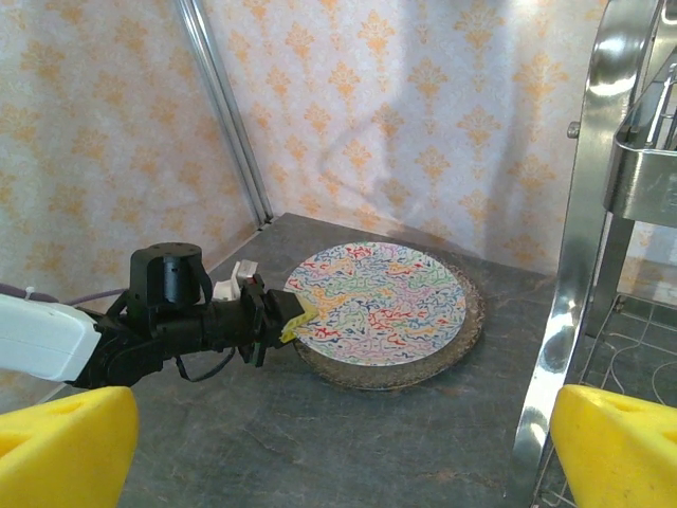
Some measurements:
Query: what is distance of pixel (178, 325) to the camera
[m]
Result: About 0.436 m.
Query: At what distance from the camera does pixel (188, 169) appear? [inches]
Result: I'd estimate 31.1 in.
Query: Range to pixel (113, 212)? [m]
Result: 0.697 m from the camera.
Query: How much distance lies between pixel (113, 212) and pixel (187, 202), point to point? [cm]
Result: Around 14.1 cm.
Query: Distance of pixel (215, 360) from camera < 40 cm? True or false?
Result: false
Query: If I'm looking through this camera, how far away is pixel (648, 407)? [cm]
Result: 7.8 cm, roughly.
